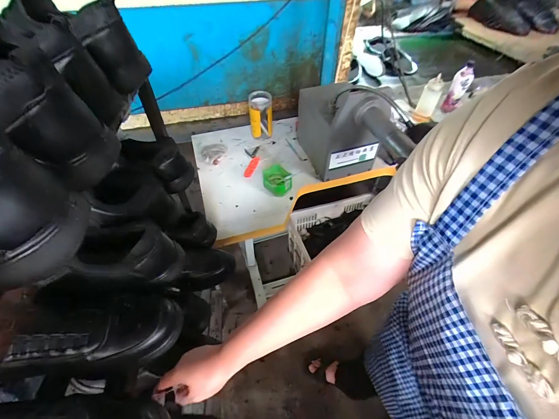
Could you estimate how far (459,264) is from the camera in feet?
0.774

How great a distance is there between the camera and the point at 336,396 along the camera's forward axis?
48.35 inches

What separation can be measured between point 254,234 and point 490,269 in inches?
26.58

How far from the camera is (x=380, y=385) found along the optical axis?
79.9 cm

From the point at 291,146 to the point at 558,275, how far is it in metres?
0.987

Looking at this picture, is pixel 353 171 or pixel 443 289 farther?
pixel 353 171

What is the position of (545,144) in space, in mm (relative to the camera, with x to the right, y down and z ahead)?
(182, -44, 185)

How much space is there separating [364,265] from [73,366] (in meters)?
0.362

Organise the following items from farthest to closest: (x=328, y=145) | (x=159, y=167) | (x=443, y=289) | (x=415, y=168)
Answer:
(x=328, y=145), (x=159, y=167), (x=415, y=168), (x=443, y=289)

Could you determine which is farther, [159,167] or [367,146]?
[367,146]

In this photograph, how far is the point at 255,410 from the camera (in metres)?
1.183

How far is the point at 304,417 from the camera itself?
1.186m

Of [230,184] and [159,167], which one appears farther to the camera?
[230,184]

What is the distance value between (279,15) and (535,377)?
1.078 meters

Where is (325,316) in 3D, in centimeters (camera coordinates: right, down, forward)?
(6.8, 16.0, 40.6)

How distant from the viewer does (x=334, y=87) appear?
0.991 meters

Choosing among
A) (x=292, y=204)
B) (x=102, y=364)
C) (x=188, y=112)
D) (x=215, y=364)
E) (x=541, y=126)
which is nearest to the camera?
(x=541, y=126)

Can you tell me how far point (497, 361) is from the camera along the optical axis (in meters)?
0.217

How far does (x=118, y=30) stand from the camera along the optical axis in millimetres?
353

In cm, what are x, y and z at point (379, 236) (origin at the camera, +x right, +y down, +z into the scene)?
(11.7, 3.2, 31.7)

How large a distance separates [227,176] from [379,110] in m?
0.552

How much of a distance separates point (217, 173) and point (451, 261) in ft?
2.841

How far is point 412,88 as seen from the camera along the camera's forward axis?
5.224 ft
